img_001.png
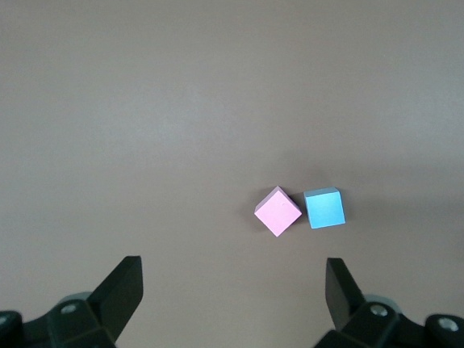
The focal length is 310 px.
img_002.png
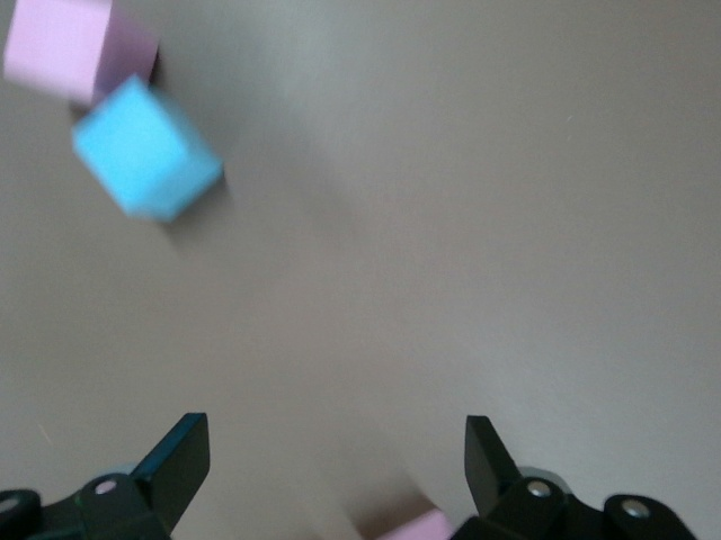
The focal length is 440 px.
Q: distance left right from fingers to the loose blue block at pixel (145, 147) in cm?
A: left: 13.3 centimetres
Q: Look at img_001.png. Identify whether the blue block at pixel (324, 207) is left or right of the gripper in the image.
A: right
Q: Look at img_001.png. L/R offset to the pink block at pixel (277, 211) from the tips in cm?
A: right: 5.4 centimetres
